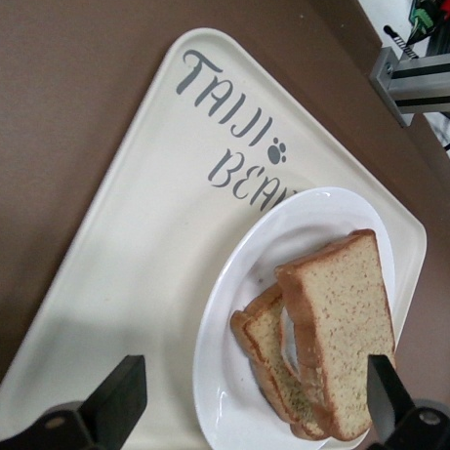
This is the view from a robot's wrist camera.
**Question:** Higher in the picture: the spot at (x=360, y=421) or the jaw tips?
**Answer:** the jaw tips

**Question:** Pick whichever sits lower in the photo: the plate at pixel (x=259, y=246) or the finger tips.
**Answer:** the finger tips

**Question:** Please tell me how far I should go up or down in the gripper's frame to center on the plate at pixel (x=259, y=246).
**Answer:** up by 3.5 centimetres

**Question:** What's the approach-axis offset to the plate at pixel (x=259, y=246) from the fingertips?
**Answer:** 10.4 centimetres

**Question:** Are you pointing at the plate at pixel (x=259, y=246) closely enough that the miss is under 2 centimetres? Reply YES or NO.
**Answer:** NO

